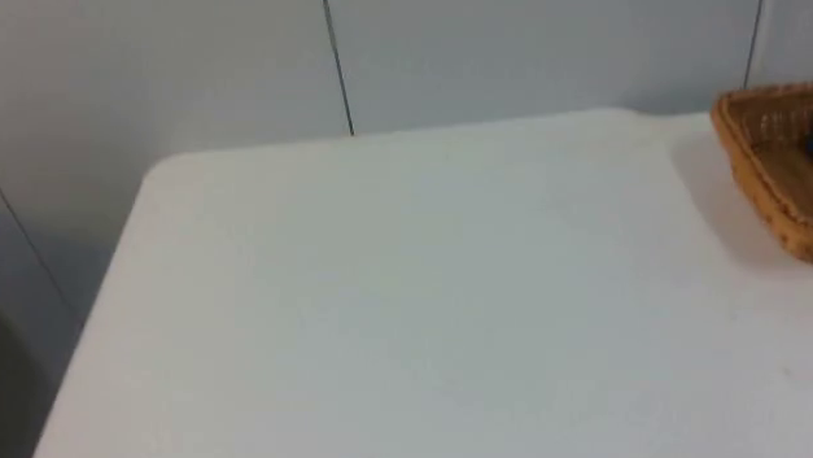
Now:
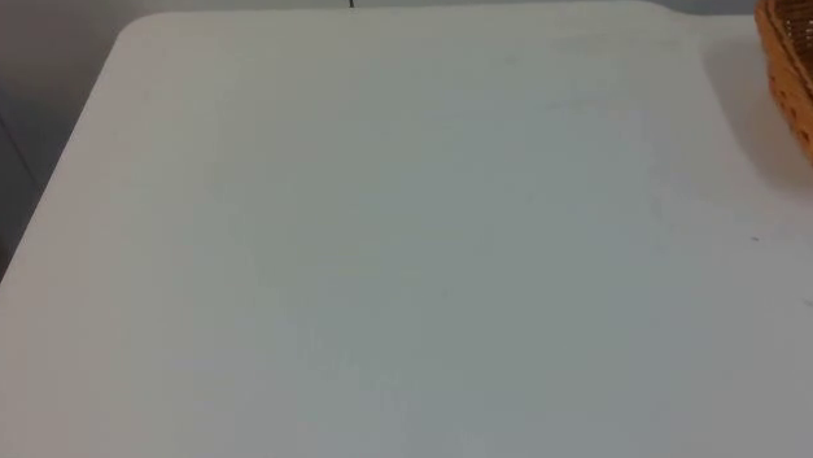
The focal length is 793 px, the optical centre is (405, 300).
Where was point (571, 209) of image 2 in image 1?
[562, 303]
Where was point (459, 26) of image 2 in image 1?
[449, 145]
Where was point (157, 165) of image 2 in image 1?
[189, 294]
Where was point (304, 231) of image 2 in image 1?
[324, 343]
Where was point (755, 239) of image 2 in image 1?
[731, 317]
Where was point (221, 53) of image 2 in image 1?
[238, 188]
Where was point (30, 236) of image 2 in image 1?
[81, 369]
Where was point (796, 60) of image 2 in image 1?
[750, 154]
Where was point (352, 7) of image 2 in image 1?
[352, 135]
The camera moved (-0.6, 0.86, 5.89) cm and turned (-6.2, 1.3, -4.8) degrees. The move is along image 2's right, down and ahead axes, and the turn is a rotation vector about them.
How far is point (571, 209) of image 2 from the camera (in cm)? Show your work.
In image 1: (562, 303)
Lens distortion: small
With the camera's turn undone = (562, 303) rotated by (6.2, -1.3, 4.8) degrees = (547, 230)
Shift in x = 547 - 571 = -24 px
Pixels from centre = 547 - 405 = 142 px
Depth = (focal length · move right - pixels from centre · move ahead) / shift = (793 · (-0.6) - 142 · 5.89) / (-24) = (-475.8 - 836.38) / (-24) = -1312.18 / (-24) = 54.7 cm
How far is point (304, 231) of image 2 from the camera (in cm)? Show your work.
In image 1: (324, 343)
Lens distortion: small
With the camera's turn undone = (324, 343) rotated by (6.2, -1.3, 4.8) degrees = (306, 249)
Shift in y = 249 - 231 = 18 px
Pixels from centre = 249 - 300 = -51 px
Depth = (focal length · move down - pixels from centre · move ahead) / shift = (793 · 0.86 - (-51) · 5.89) / 18 = (681.98 - (-300.39)) / 18 = 982.37 / 18 = 54.6 cm
